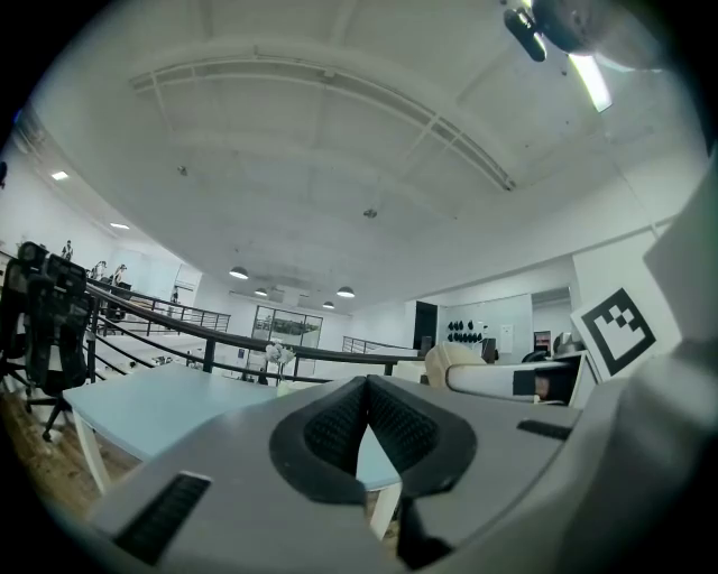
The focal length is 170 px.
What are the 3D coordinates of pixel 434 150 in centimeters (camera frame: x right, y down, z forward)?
(95.4, -179.5, 172.7)

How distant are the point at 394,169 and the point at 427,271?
2.004 metres

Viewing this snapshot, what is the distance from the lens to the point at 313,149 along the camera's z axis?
6.396 ft

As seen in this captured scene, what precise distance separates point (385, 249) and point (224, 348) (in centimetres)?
709.2

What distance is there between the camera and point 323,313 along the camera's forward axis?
22.904 ft

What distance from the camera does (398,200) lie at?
272.1 centimetres

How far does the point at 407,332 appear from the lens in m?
4.219

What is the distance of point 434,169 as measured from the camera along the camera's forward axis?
2017mm

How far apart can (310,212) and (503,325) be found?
195.02 inches

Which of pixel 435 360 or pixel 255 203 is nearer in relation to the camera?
pixel 435 360

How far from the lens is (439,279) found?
3.009 m

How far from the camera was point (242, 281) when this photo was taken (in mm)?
5818

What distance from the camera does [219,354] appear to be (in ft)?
17.643

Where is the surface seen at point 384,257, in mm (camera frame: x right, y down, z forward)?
(641, -877, 4583)

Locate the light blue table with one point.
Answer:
(157, 401)

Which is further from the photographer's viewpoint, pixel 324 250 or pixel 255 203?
pixel 324 250

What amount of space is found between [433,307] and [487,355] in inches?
110.48
